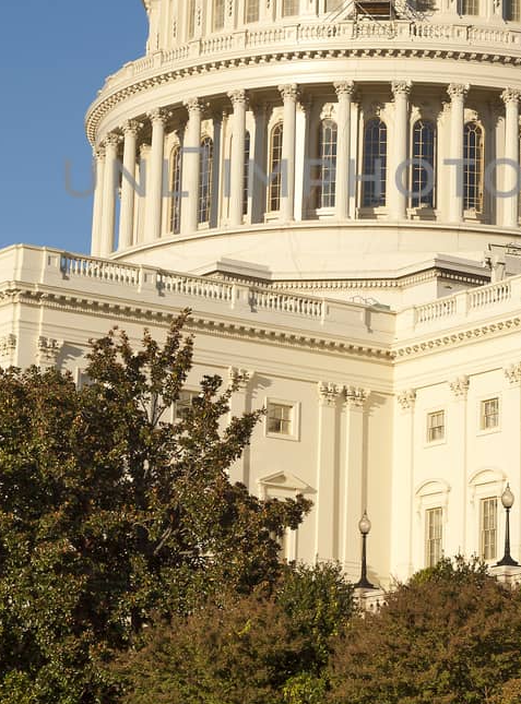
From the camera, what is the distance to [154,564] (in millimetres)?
61014

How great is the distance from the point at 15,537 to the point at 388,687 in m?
10.2

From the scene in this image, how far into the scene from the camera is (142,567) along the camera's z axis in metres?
59.6

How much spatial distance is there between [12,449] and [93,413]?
2.88m

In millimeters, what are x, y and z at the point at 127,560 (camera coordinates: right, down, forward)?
(-3058, 4778, 60262)

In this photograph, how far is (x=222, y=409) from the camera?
212 feet

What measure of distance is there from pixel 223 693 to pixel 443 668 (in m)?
5.40

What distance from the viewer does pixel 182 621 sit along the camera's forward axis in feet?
187

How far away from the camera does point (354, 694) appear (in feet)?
169

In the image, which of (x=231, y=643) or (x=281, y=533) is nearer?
(x=231, y=643)

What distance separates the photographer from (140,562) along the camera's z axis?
2351 inches

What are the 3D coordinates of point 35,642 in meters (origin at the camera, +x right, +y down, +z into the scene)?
(-4.88, 6.28, 57.05)

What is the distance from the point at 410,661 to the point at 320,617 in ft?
18.7

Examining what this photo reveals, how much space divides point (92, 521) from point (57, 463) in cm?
166

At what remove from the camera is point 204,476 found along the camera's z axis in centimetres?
6154

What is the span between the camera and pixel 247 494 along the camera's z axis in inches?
2460

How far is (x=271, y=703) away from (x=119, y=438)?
963 cm

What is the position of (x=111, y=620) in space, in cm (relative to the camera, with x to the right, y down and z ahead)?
(-331, 598, 5869)

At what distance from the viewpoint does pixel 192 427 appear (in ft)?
207
